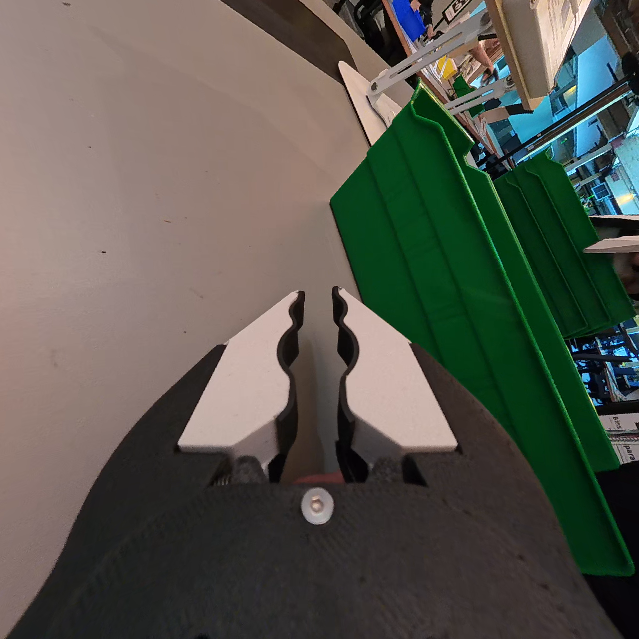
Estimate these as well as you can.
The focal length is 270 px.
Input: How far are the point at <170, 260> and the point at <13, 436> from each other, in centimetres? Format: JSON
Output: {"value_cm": 8.6}
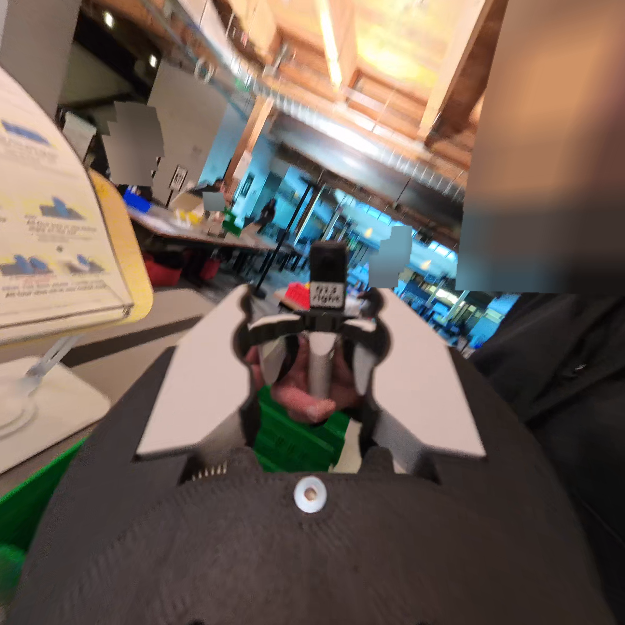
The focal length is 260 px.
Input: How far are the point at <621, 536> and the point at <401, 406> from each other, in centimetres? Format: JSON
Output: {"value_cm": 17.3}
